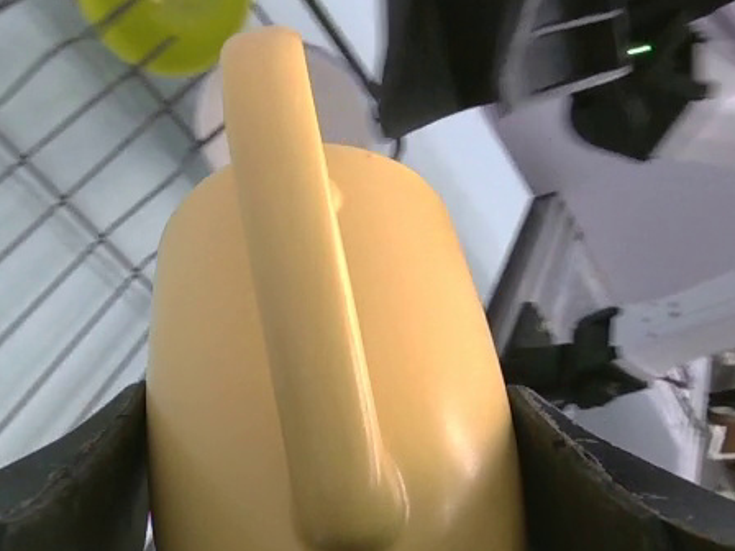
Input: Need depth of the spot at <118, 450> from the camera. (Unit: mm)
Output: It's roughly 112 mm from the lens.
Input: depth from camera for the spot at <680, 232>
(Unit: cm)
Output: Roughly 88.9 cm from the viewpoint.
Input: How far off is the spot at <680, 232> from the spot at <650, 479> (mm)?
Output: ~892 mm
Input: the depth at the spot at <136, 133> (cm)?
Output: I'd estimate 44.4 cm.
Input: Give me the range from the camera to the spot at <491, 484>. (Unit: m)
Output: Somewhere near 0.101 m.
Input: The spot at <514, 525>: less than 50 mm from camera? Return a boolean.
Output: false
